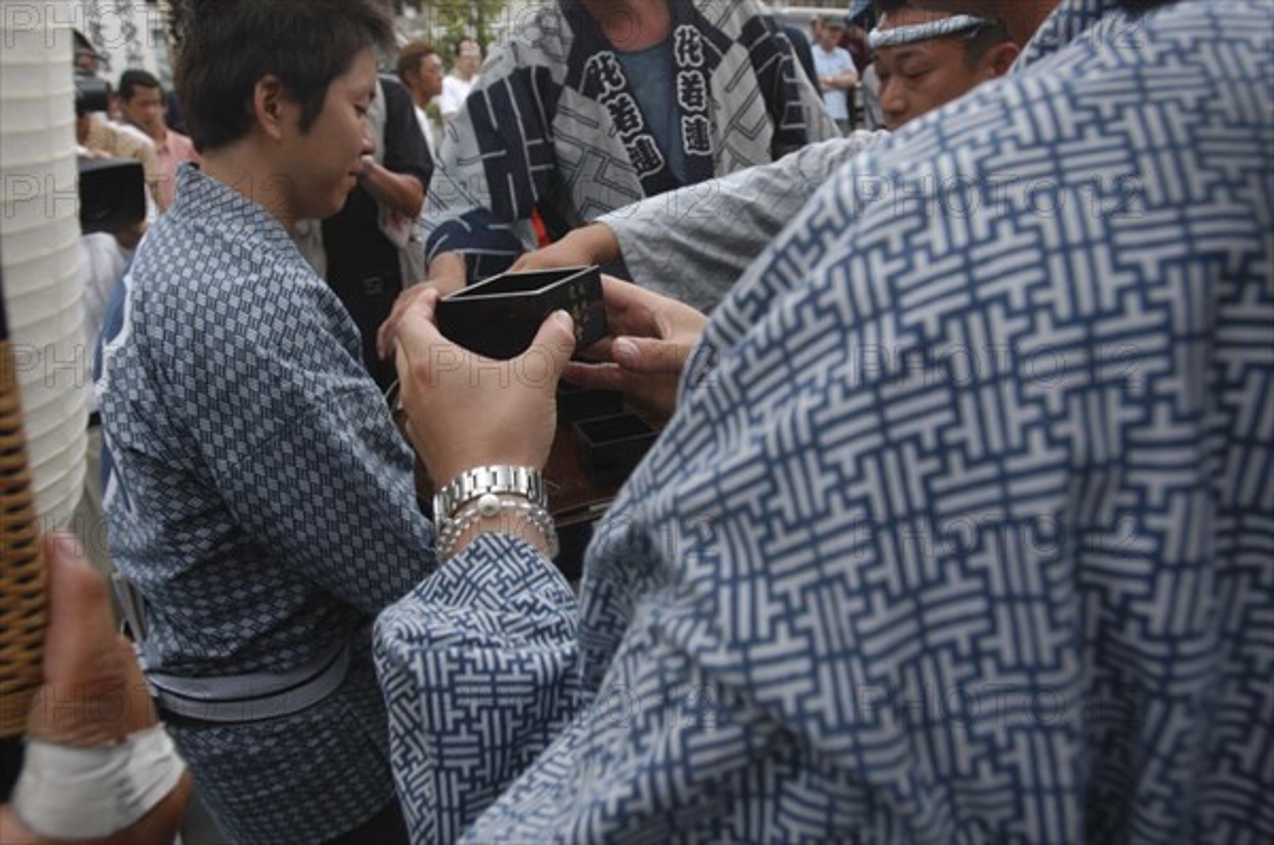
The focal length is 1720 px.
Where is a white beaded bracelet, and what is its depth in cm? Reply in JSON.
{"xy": [491, 512], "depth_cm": 90.9}
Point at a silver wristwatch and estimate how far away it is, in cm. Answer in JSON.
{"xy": [489, 485], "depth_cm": 92.1}
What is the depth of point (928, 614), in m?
0.662
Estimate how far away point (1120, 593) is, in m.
0.652
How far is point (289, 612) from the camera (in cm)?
133.8
